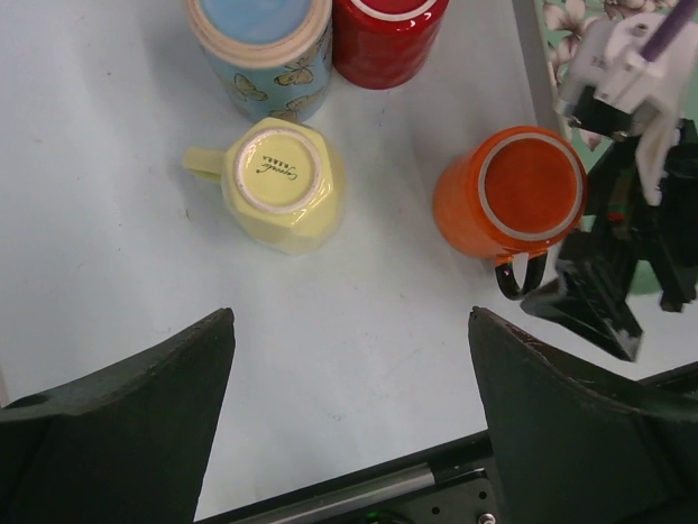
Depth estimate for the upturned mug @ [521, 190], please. ~28.2 cm
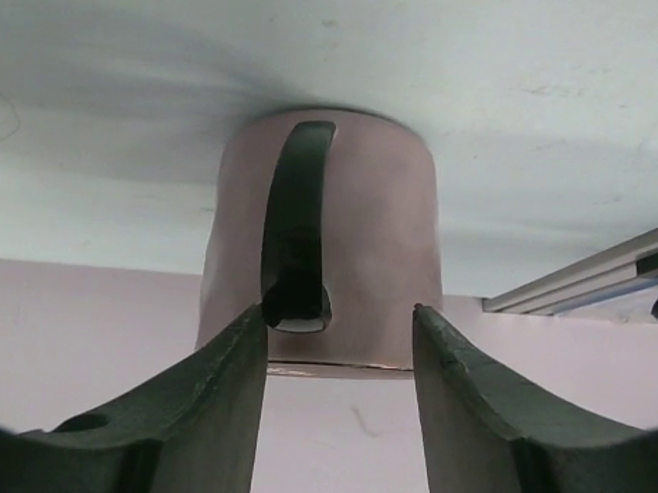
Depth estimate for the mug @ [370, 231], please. ~16.6 cm
